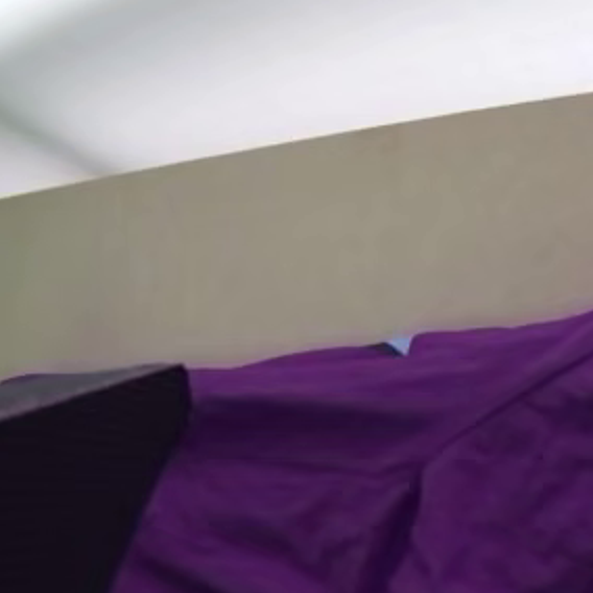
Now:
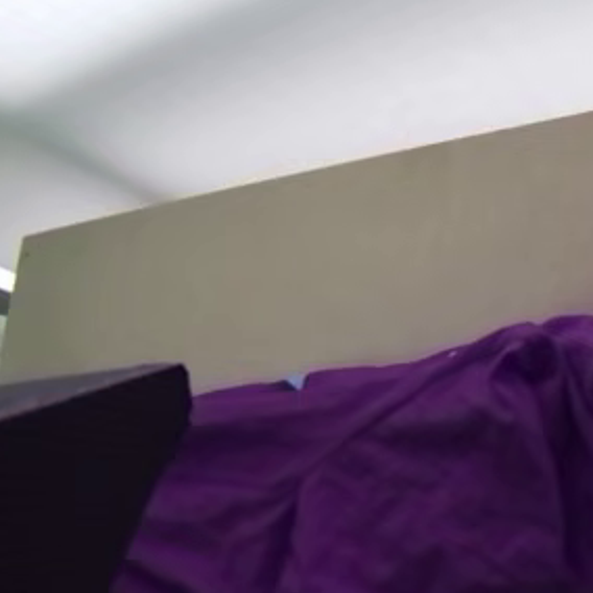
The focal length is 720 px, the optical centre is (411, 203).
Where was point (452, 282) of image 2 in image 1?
[403, 275]
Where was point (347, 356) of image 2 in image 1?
[290, 348]
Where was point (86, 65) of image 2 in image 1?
[31, 30]
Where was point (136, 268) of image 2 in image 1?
[77, 244]
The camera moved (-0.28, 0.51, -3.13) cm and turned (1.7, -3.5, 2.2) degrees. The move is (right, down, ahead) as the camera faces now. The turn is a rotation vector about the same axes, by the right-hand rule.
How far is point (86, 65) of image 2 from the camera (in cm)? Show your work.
Match in image 1: (31, 30)
Lens distortion: too large to triangulate
Depth: about 59.2 cm
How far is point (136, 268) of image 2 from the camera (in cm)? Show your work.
Match in image 1: (77, 244)
Lens distortion: too large to triangulate
Depth: about 67.4 cm
